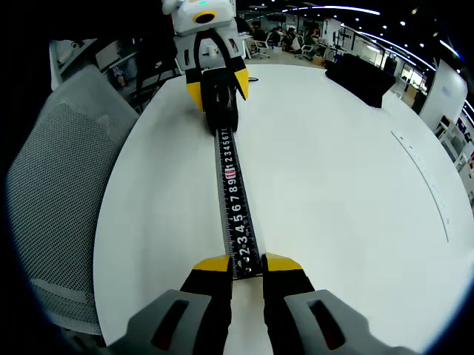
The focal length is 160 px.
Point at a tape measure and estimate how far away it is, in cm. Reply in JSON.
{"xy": [242, 248], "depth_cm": 12.2}
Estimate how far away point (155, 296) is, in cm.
10.1
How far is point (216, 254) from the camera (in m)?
0.127
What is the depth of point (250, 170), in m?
0.178
